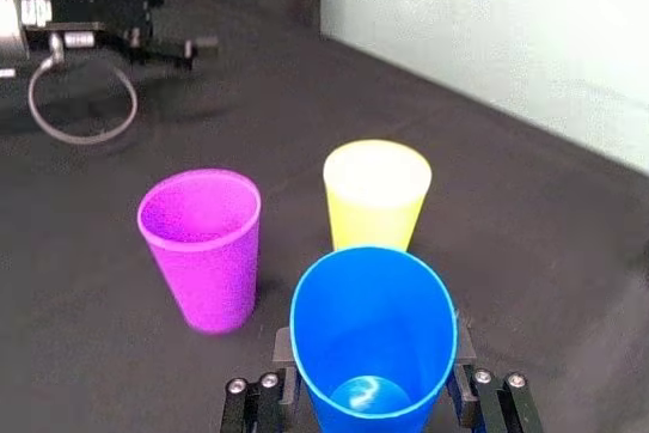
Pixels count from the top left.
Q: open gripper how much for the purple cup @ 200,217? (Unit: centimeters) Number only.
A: 5.6
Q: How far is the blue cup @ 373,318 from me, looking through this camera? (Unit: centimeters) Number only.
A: 19.3
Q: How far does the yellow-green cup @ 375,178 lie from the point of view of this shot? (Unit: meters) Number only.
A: 0.284
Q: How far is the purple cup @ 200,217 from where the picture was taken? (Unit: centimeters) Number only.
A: 28.6
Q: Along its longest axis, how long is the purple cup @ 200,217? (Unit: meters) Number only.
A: 0.093
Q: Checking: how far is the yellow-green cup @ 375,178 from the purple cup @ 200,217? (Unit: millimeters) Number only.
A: 109
